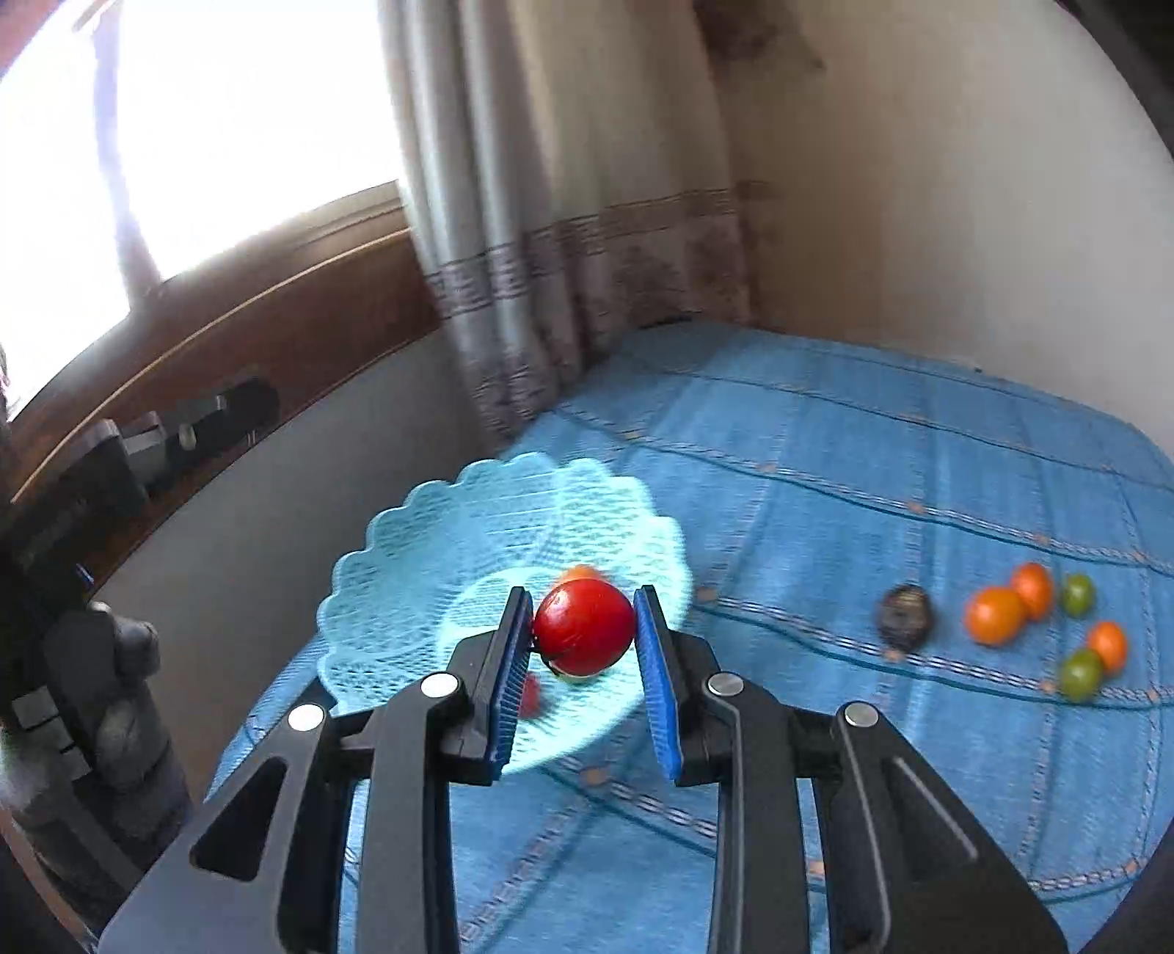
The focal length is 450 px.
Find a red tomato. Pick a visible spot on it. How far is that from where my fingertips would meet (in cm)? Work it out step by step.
Where the fingertips would meet: pixel (586, 609), depth: about 12.9 cm
Red tomato: pixel (585, 624), depth: about 11.1 cm
Ahead = object depth - fingertip depth = 11.1 - 12.9 = -1.8 cm
Right of the fingertips: about -0.1 cm
Down from the fingertips: about -0.1 cm
Straight-line distance = sqrt(ahead^2 + right^2 + down^2) = sqrt((-1.8)^2 + (-0.1)^2 + (-0.1)^2) = 1.8 cm
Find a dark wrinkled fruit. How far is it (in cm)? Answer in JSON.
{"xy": [907, 614], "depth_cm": 19.8}
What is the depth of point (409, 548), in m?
0.299
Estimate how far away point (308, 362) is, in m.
0.340
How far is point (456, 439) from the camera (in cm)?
48.9
